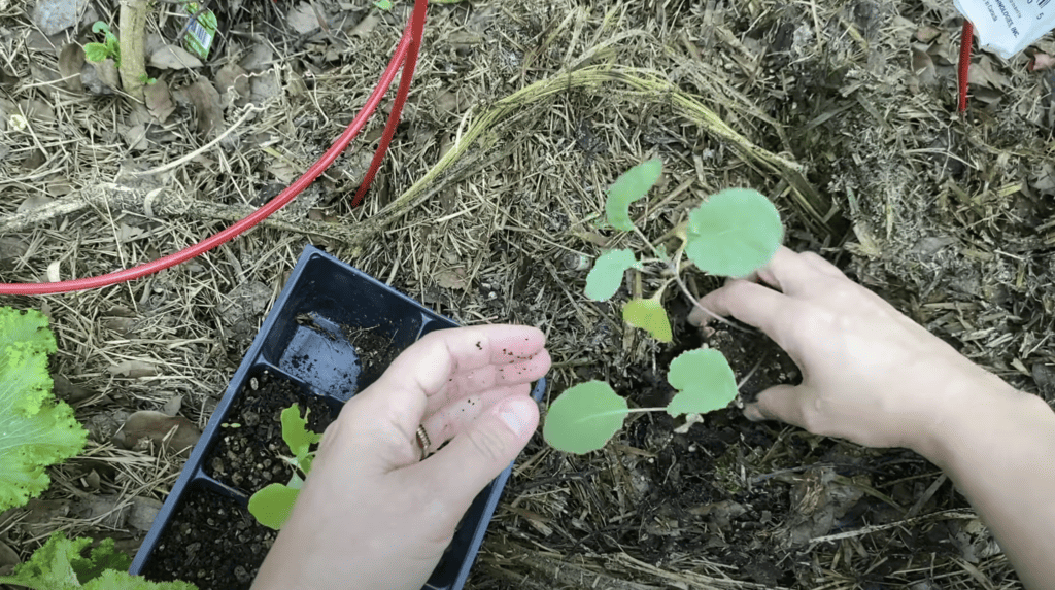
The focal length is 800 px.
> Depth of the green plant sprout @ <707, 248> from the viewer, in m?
Roughly 0.421 metres from the viewpoint.
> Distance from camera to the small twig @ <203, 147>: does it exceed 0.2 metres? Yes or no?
yes
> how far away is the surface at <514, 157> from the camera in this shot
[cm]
Depth: 49.2 centimetres.
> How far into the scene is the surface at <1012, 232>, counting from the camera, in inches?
Estimated at 19.3 inches.
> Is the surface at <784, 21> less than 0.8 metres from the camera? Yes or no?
yes
